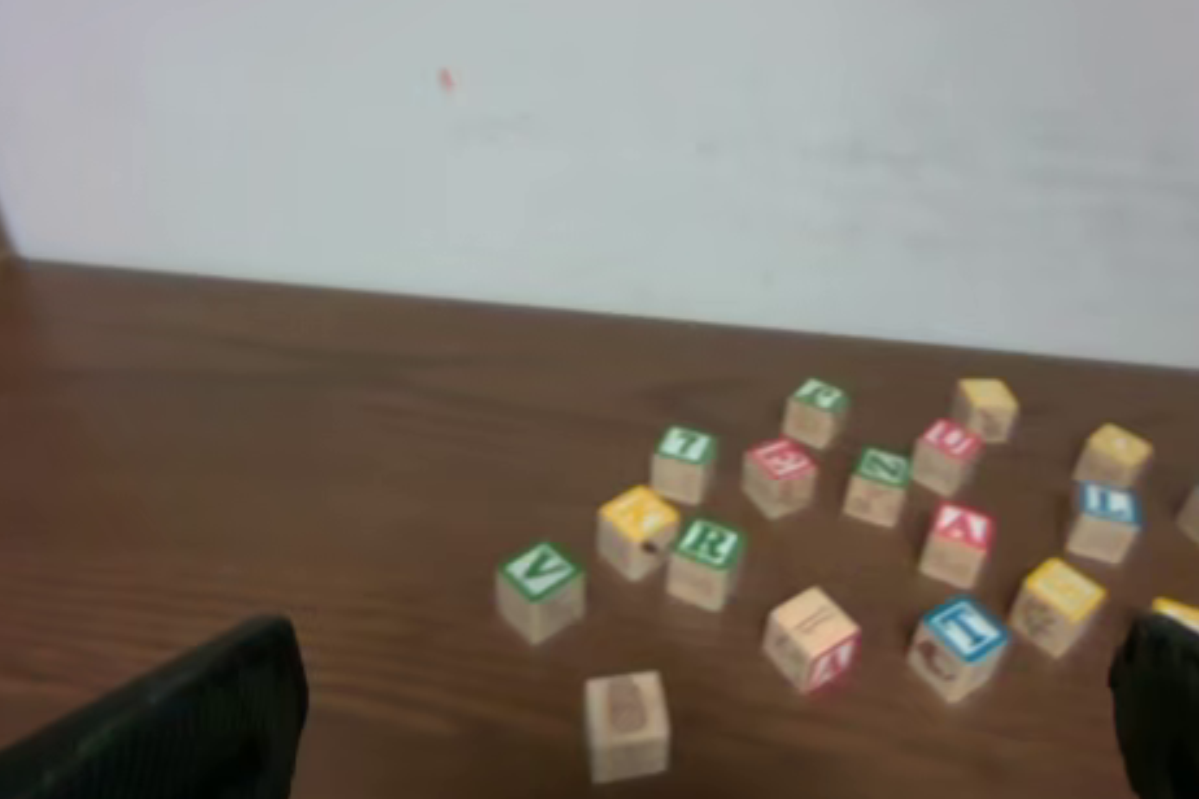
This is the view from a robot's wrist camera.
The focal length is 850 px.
What's the distance to the lone pale cube from the camera position?
A: 21.5 inches
B: 13.2 inches
C: 8.1 inches
B
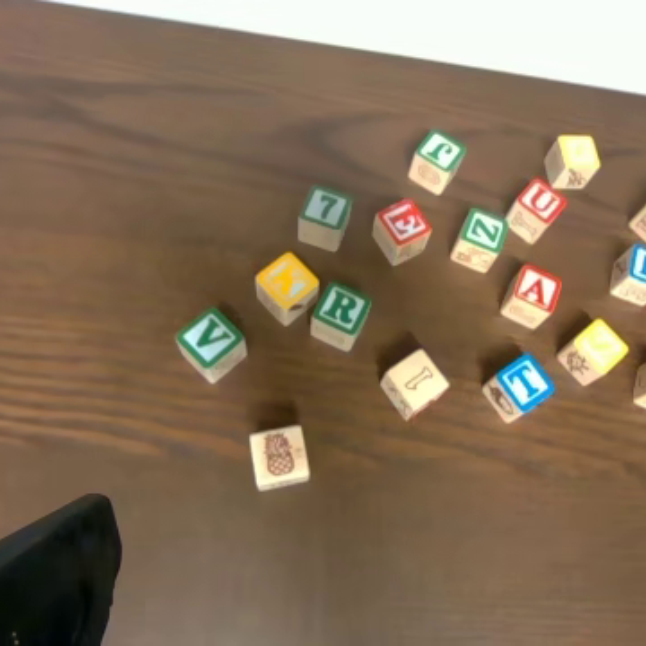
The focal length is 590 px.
What's the distance to the plain cube at <279, 456> from the camera position?
A: 13.1 inches
B: 19.0 inches
C: 27.5 inches
D: 9.0 inches
A
